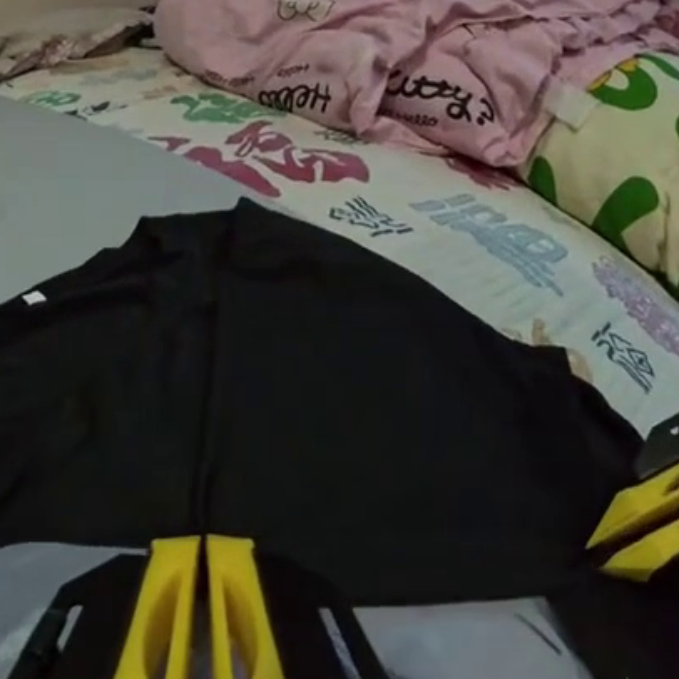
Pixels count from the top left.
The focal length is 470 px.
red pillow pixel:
no red pillow in view
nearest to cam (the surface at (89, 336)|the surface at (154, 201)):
the surface at (89, 336)
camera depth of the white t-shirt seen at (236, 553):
white t-shirt not found
